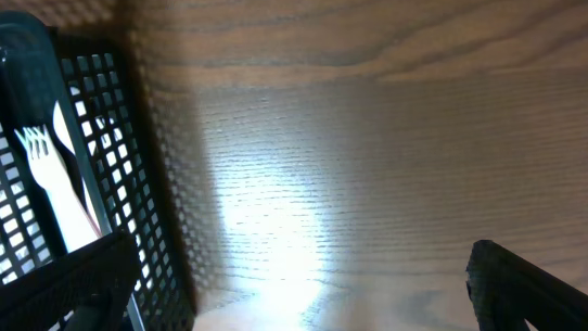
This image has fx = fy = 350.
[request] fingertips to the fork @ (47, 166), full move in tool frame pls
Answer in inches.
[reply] You'd move 7.8 in left, 2.6 in down and 6.5 in forward.
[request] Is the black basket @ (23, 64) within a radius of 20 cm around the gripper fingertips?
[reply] Nope
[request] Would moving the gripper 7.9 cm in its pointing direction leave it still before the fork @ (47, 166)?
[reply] Yep
